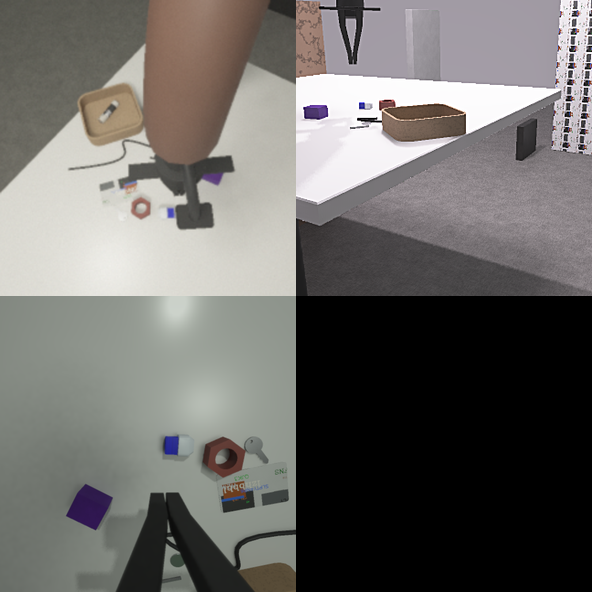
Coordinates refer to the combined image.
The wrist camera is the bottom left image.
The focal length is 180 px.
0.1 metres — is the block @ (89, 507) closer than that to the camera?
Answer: No
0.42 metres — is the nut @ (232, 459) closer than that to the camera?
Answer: Yes
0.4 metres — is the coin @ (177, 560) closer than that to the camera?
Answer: Yes
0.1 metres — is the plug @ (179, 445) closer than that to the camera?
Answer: No
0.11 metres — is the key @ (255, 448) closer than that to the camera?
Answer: No
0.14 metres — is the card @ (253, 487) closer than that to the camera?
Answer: No
